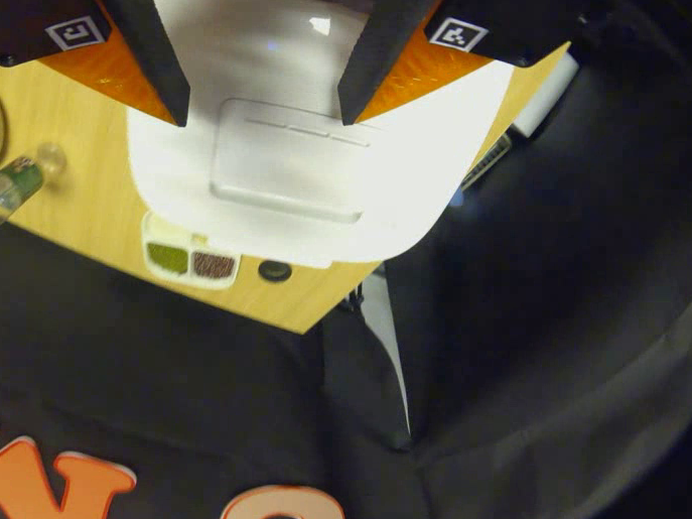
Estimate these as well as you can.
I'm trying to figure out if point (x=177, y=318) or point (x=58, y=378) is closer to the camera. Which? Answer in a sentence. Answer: When point (x=177, y=318) and point (x=58, y=378) are compared by distance to the camera, the closer is point (x=58, y=378).
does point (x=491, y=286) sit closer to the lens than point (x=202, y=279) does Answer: no
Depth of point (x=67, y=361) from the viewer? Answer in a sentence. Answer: The z-distance from the camera to point (x=67, y=361) is 31.6 centimeters.
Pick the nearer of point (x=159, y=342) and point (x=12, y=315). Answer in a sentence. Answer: Between point (x=159, y=342) and point (x=12, y=315), the one that comes first in depth is point (x=12, y=315).
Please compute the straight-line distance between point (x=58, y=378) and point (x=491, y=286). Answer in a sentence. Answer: The distance from point (x=58, y=378) to point (x=491, y=286) is 90.9 centimeters.
